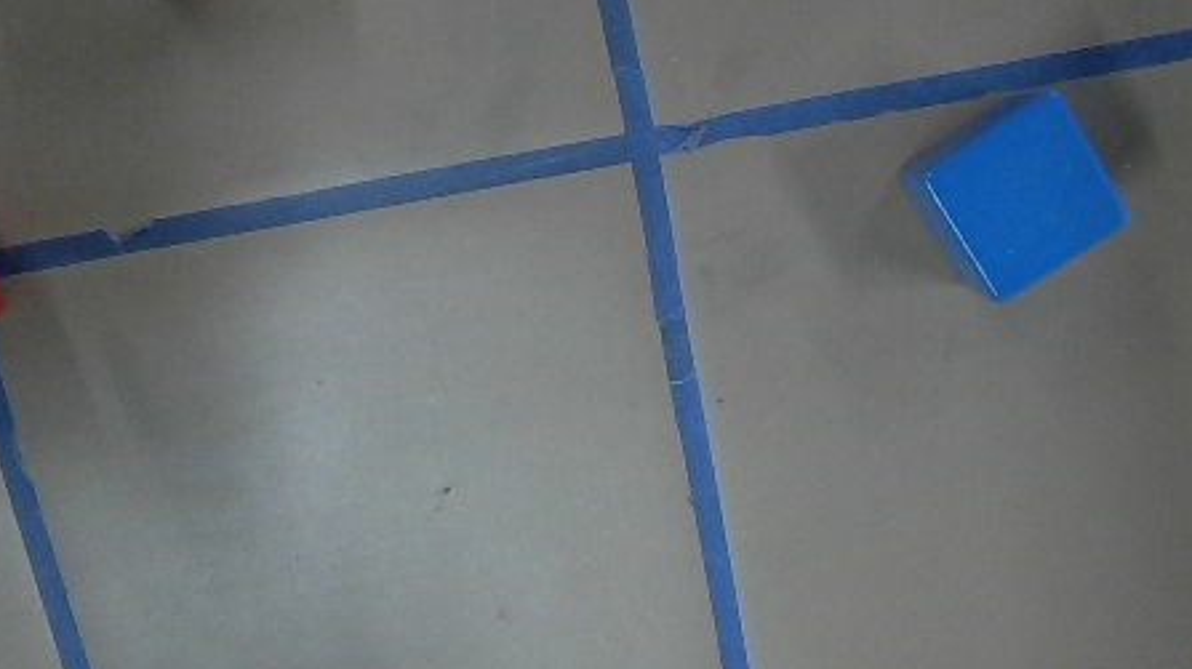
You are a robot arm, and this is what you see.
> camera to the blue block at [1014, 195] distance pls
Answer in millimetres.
388 millimetres
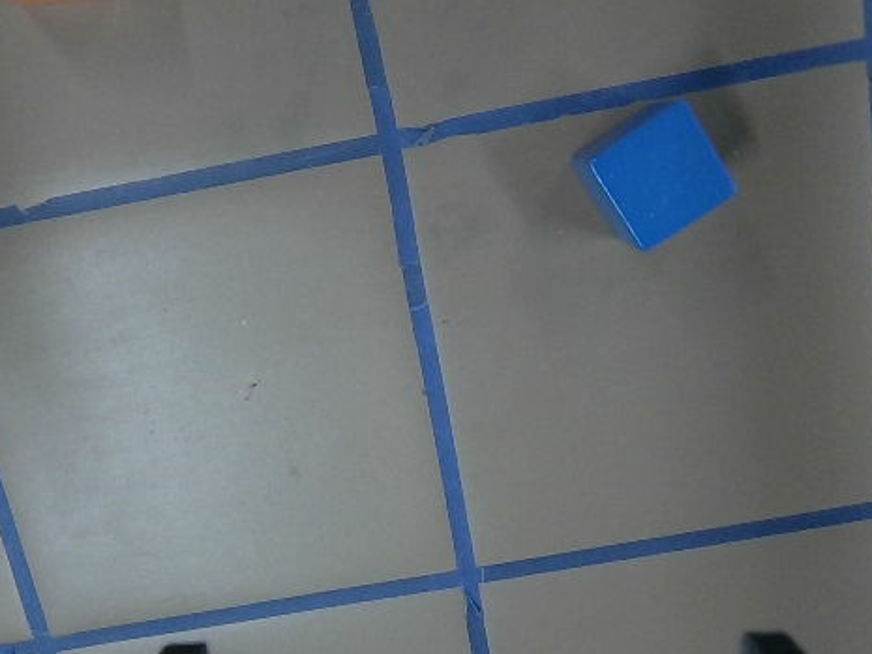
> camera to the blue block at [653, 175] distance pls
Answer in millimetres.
383 millimetres
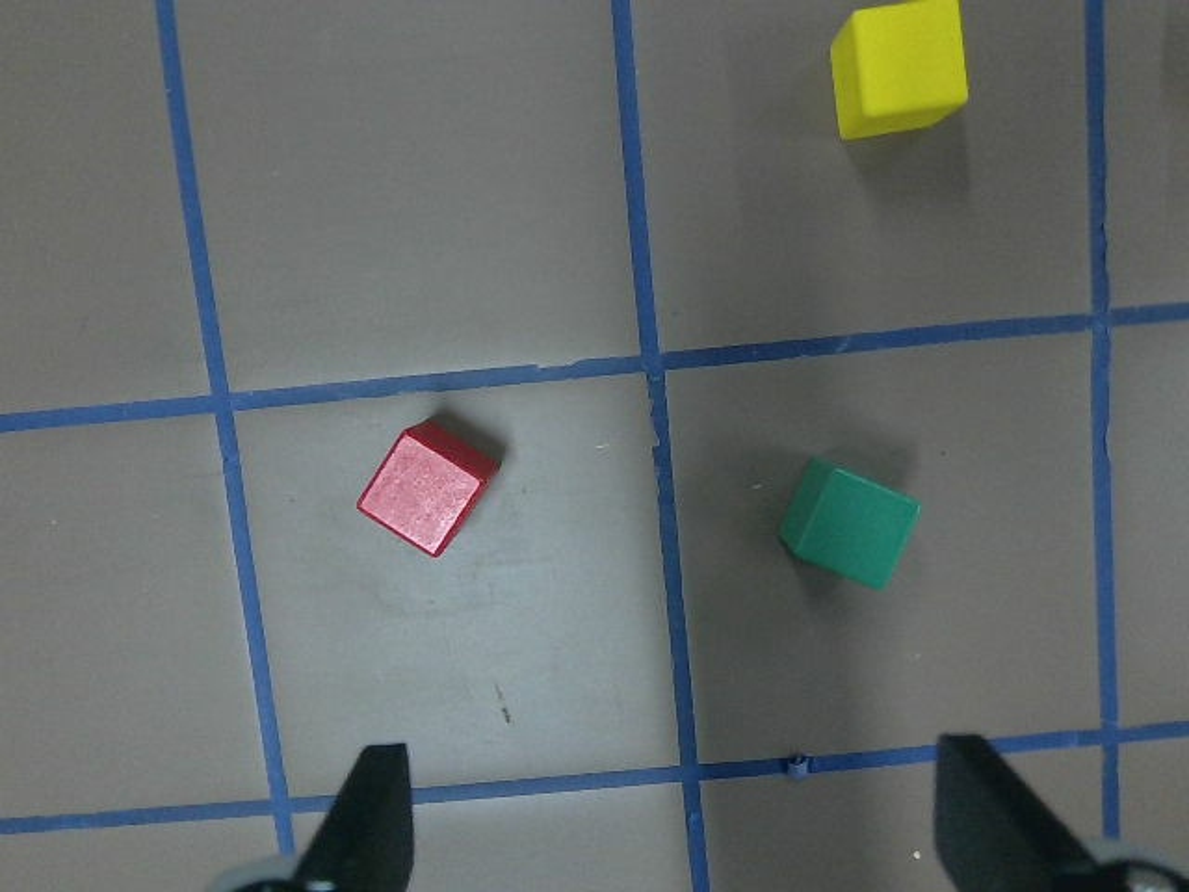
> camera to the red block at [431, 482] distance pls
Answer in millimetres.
431 millimetres
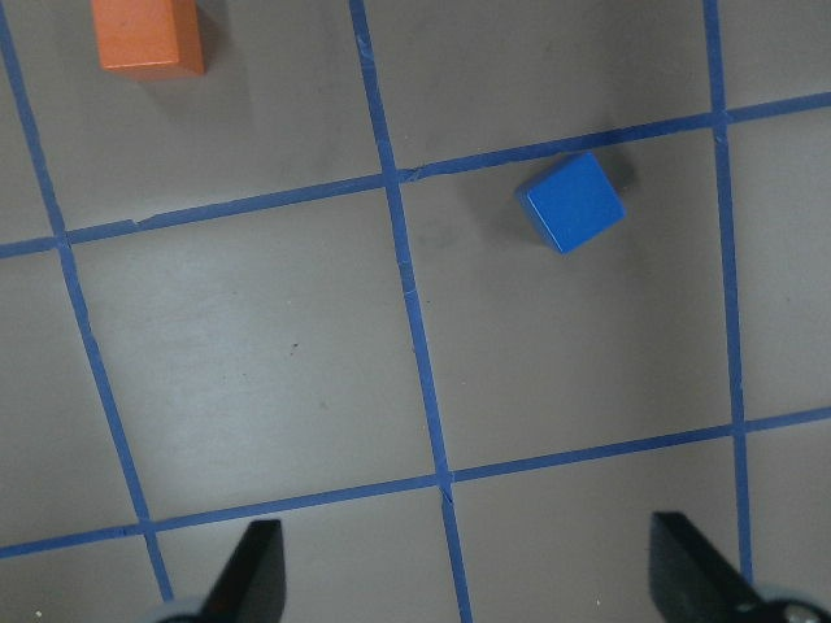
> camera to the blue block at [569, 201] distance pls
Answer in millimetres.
390 millimetres
